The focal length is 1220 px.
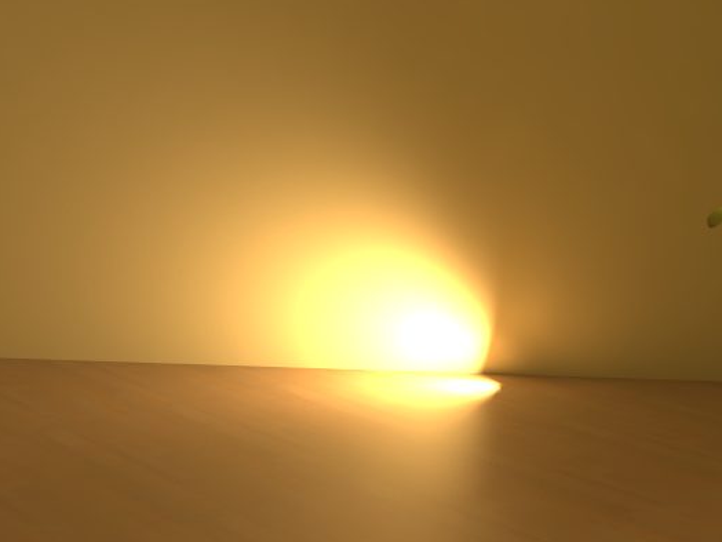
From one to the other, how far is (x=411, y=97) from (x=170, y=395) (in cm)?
118

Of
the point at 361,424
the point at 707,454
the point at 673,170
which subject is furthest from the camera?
the point at 673,170

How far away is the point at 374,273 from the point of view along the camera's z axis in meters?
3.94

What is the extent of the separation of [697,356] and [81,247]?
2.02 meters

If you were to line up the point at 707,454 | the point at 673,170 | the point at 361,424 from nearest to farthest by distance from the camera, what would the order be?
1. the point at 707,454
2. the point at 361,424
3. the point at 673,170

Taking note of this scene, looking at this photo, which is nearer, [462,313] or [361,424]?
[361,424]

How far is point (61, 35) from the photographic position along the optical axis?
3880 millimetres

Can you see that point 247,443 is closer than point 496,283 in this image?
Yes

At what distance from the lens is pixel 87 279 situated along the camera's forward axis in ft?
13.1

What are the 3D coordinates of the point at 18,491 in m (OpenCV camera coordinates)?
(-0.79, 0.51, 2.81)

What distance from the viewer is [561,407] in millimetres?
3582

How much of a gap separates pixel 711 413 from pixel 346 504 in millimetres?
1320

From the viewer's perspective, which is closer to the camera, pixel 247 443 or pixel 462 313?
pixel 247 443

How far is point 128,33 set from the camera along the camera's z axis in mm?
3866

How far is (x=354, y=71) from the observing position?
3.84m

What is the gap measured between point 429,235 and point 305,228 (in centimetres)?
40

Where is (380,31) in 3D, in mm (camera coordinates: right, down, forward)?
(61, -739, 3810)

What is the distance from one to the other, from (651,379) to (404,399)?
0.85m

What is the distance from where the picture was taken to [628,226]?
3.85 metres

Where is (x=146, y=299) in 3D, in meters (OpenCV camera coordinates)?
(-0.70, 0.10, 4.00)

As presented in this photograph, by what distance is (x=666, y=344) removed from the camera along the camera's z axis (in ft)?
12.8

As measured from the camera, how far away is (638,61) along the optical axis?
377cm

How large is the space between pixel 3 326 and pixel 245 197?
3.06 feet
